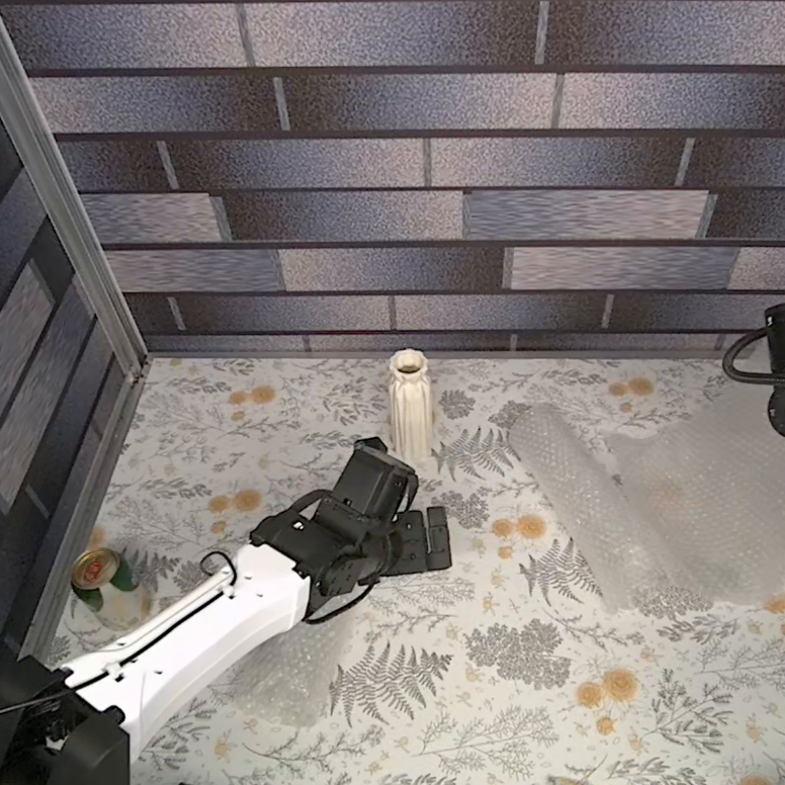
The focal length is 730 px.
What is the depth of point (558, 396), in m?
1.189
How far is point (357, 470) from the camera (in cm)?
65.8
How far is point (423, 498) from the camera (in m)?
1.053
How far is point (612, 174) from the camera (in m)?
1.032
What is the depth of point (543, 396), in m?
1.191
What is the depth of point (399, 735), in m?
0.849
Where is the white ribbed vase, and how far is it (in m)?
(412, 411), 1.014 m
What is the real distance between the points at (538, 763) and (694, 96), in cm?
84.2
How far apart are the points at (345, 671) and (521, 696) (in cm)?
21.6
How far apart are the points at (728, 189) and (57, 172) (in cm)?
92.7
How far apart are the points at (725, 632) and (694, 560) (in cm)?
10.6
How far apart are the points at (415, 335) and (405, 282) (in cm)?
11.4
